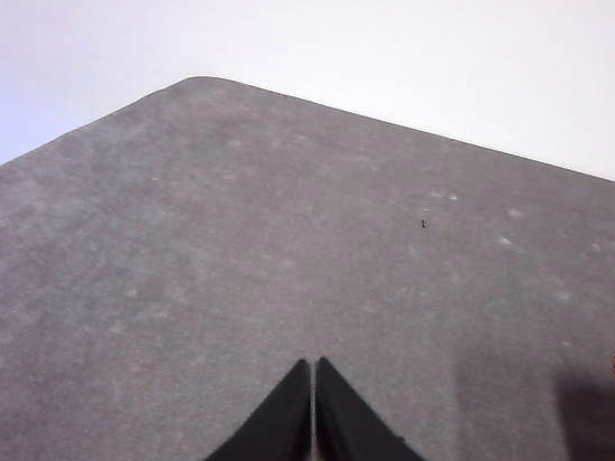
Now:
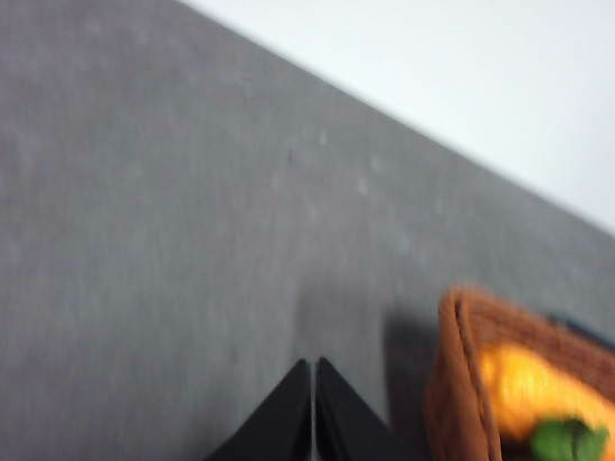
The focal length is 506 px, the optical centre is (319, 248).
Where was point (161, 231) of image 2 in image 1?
[314, 319]
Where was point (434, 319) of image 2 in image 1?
[613, 378]
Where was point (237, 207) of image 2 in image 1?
[380, 284]
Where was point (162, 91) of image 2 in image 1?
[297, 185]
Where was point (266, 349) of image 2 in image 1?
[431, 431]
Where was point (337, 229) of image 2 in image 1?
[484, 291]
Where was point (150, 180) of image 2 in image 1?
[298, 272]
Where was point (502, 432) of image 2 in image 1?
out of view
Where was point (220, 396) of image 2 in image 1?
out of view
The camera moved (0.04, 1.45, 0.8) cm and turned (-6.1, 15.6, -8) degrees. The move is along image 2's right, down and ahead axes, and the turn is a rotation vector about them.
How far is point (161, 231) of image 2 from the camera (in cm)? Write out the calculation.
Same point in image 1: (314, 319)
Lens distortion: small
With the camera's turn undone = (314, 319) rotated by (6.1, -15.6, 8) degrees = (167, 255)
Shift in y = 255 - 231 = 24 px
Pixels from centre = 255 - 248 = 7 px
Depth = (focal length · move down - pixels from centre · move ahead) / shift = (506 · 1.45 - 7 · 0.8) / 24 = (733.7 - 5.6) / 24 = 728.1 / 24 = 30.3 cm
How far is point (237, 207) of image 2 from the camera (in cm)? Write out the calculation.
Same point in image 1: (380, 284)
Lens distortion: small
With the camera's turn undone = (380, 284) rotated by (6.1, -15.6, 8) degrees = (240, 228)
Shift in y = 228 - 207 = 21 px
Pixels from centre = 228 - 248 = -20 px
Depth = (focal length · move down - pixels from centre · move ahead) / shift = (506 · 1.45 - (-20) · 0.8) / 21 = (733.7 - (-16)) / 21 = 749.7 / 21 = 35.7 cm
